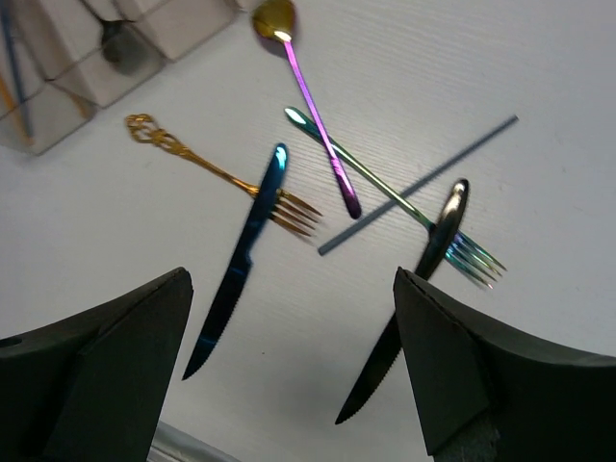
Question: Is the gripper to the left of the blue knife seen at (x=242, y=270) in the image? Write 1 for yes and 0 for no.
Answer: 0

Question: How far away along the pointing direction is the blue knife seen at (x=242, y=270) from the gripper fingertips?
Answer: It's 9.6 cm.

